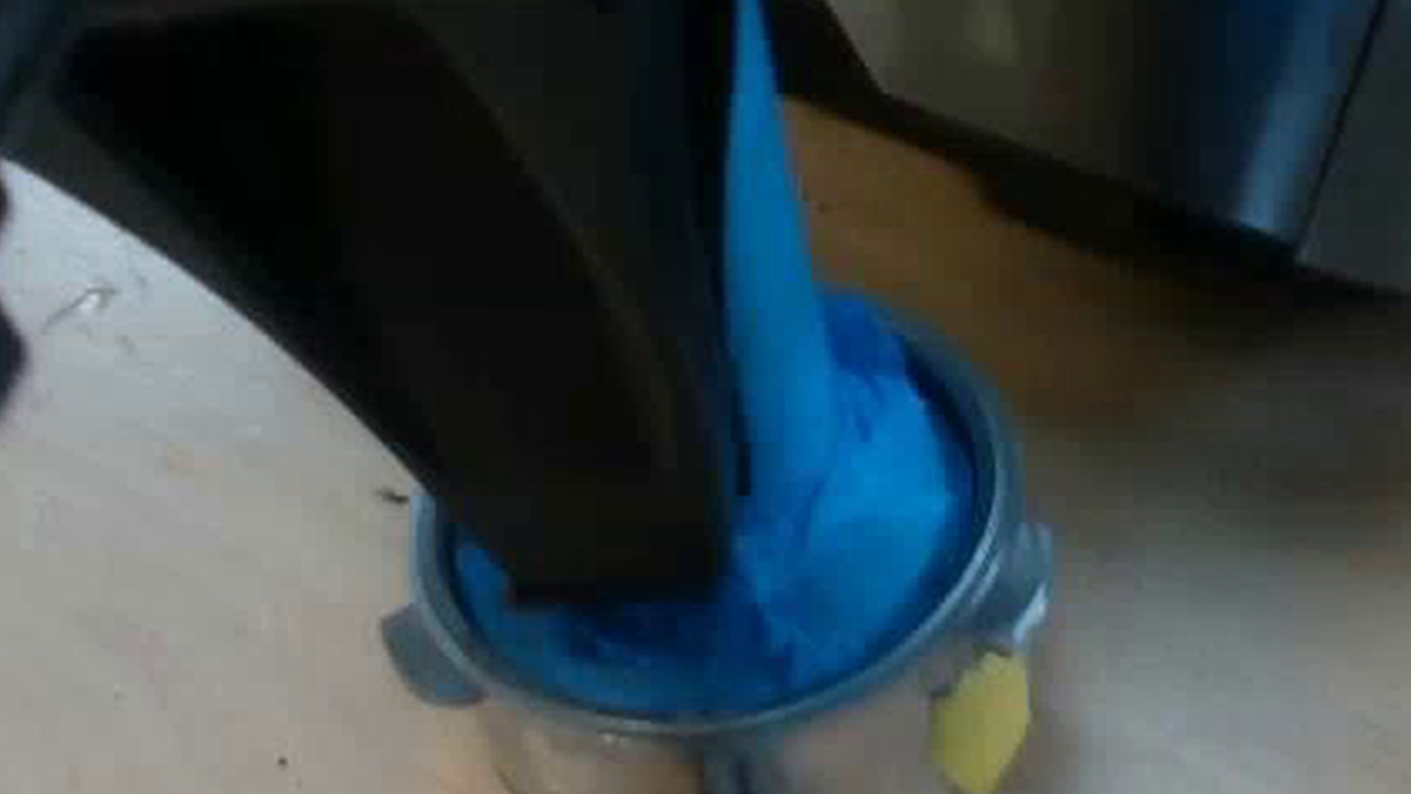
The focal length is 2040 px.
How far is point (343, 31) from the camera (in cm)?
13.2
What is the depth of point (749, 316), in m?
0.167
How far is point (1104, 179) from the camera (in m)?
0.251
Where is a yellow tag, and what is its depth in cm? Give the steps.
Pixel: (980, 721)
Endpoints: (949, 776), (1017, 656)
Size in the image = √((1017 − 949)² + (776 − 656)²) = 138 px
Real size ≈ 1.4 cm
Distance from the camera = focal length × real size ÷ size in the image = 2040 × 1.4 ÷ 138 = 20.7 cm
